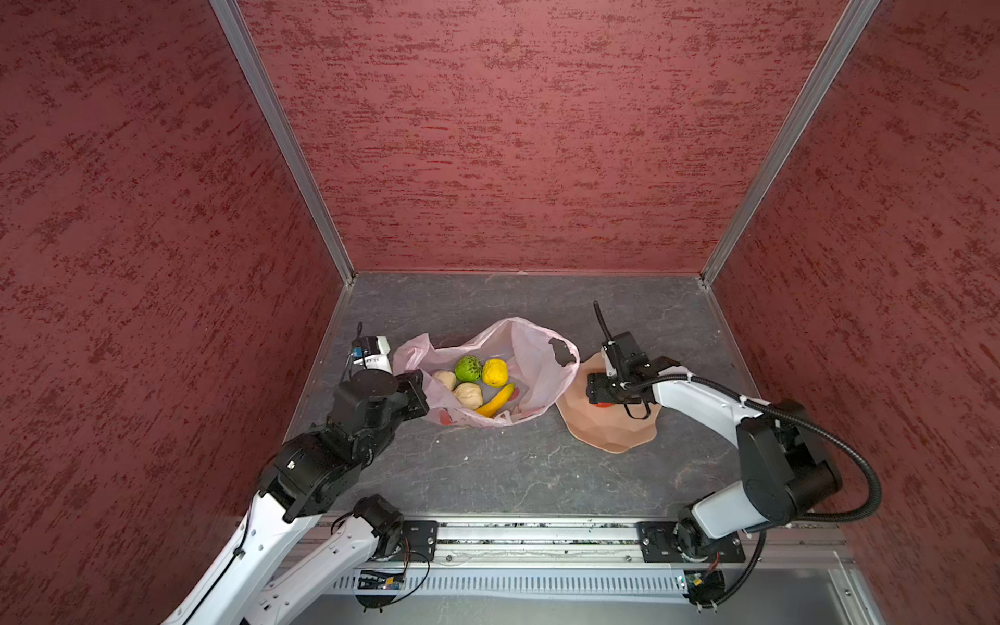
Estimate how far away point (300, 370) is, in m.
1.01
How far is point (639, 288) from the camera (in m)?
1.22
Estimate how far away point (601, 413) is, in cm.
92.1
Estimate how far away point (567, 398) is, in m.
0.93
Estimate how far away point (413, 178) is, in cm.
100.4
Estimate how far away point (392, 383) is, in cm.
48.7
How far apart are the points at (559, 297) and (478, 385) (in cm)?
41.2
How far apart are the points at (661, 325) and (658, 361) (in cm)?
46.8
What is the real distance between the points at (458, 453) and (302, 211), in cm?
75.7
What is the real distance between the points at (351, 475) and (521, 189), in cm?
80.1
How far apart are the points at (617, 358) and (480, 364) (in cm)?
37.9
